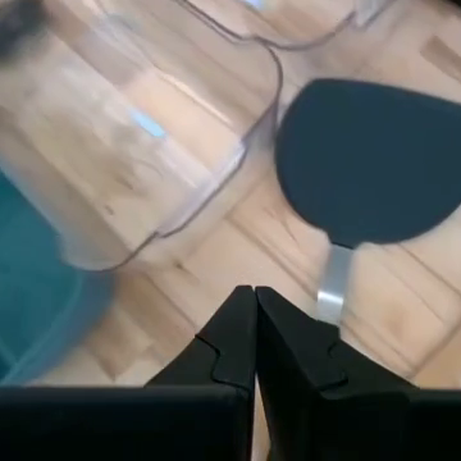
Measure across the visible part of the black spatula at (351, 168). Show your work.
Physical size: about 13.8 cm
Edges: (290, 106), (417, 234)
Size in the image = sqrt((417 - 290)^2 + (234 - 106)^2) = 180 px
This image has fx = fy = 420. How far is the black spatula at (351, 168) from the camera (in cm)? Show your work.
Distance = focal length * physical size / size in the image = 420 * 13.8 / 180 = 32.2 cm
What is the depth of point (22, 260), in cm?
36.0
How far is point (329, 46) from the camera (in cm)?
34.2
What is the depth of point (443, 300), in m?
0.289
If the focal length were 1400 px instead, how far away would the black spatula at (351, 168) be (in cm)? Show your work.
Distance = focal length * physical size / size in the image = 1400 * 13.8 / 180 = 107.3 cm
